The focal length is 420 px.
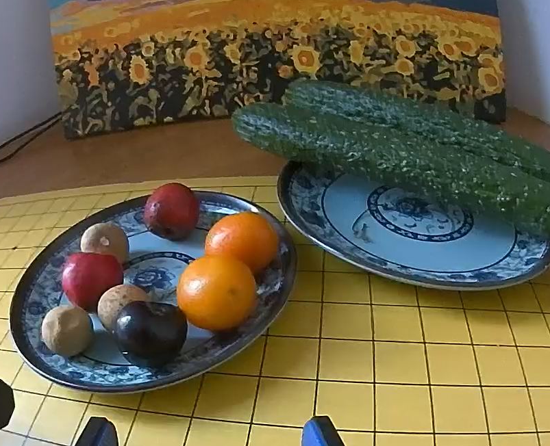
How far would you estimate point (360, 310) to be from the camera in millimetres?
190

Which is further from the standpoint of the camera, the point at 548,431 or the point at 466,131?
the point at 466,131

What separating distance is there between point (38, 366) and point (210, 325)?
7.9 centimetres

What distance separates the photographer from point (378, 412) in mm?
145

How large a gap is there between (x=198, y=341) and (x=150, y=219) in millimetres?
83

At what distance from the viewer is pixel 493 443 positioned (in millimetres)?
129

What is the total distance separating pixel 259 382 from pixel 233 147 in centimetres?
24.2

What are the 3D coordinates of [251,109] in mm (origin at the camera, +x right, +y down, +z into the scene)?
(-13, -75, 272)

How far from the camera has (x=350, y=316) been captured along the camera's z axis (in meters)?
0.187

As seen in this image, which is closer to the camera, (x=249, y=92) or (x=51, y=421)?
(x=51, y=421)

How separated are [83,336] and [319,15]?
1.223 ft

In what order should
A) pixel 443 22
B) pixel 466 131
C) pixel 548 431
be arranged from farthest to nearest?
pixel 443 22
pixel 466 131
pixel 548 431

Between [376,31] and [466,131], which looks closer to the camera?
[466,131]

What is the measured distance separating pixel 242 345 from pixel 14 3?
0.528 m

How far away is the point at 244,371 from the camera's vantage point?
0.164 metres

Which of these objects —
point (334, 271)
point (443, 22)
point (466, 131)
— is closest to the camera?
point (334, 271)

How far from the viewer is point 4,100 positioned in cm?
45.8

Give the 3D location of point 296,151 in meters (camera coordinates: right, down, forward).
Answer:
(0.013, -0.044, 0.256)

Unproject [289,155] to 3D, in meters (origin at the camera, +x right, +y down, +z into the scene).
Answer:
(0.010, -0.043, 0.264)

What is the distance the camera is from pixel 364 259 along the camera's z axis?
0.200m

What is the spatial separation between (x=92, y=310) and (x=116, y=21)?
0.357 metres

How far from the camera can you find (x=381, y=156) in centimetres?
22.8

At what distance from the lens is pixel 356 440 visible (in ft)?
0.445
